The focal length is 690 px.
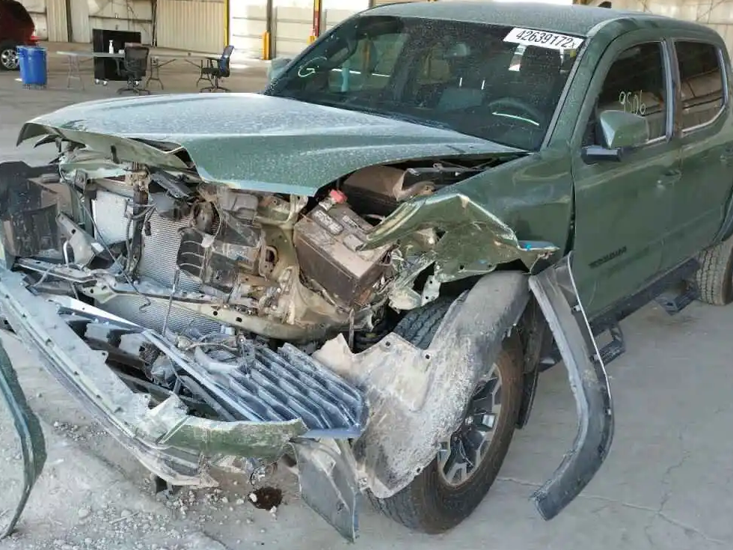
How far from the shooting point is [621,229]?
3.16 meters

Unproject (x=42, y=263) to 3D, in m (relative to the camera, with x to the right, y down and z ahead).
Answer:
(-1.39, -0.05, 2.91)

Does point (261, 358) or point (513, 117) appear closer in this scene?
point (261, 358)

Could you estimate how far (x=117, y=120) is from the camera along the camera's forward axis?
102 inches

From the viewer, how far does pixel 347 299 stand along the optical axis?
7.69ft

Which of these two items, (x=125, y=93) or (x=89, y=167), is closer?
(x=89, y=167)

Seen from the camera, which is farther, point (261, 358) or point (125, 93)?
point (125, 93)

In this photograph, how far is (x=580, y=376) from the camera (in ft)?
7.99

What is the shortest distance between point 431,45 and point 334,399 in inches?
78.9

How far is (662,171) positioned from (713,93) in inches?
38.7

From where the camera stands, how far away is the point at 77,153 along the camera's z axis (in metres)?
2.90

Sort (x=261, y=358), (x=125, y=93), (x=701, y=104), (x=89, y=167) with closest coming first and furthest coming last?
(x=261, y=358) < (x=89, y=167) < (x=701, y=104) < (x=125, y=93)

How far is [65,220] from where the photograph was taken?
301 cm

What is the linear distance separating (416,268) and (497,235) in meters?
0.29

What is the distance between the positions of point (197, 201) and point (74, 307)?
61cm

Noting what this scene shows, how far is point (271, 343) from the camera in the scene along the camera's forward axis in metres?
2.52

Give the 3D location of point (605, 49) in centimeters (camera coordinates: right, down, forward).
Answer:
(107, -101, 307)

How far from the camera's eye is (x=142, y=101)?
3090mm

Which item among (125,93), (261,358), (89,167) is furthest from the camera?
(125,93)

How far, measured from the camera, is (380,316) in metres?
2.56

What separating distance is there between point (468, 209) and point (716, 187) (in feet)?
8.39

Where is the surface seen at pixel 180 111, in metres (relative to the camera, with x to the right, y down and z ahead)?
(-0.76, -0.67, 2.77)

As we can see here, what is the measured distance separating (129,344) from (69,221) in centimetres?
87
